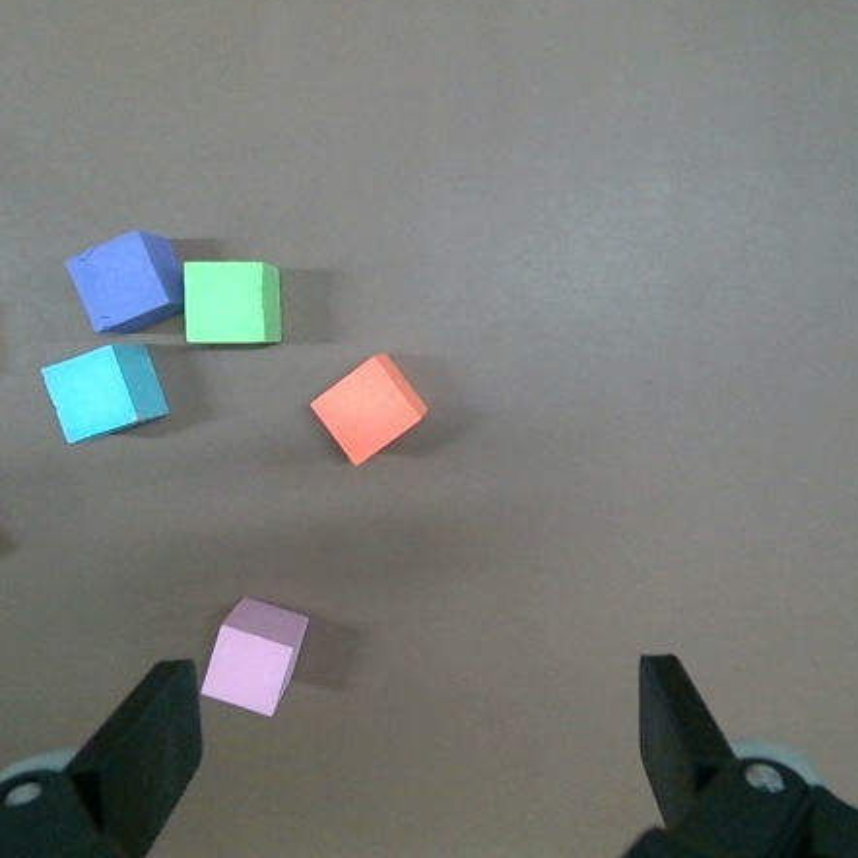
<question>Wiping the photo from its right edge toward its left edge, which gets reached sooner, the purple block @ (127, 280) or the pink block @ (261, 635)?</question>
<answer>The pink block.</answer>
<question>If the arm picks up the light blue block @ (105, 391) and sets it down on the pink block @ (261, 635), is its sideways motion in the image leftward?</question>
<answer>No.</answer>
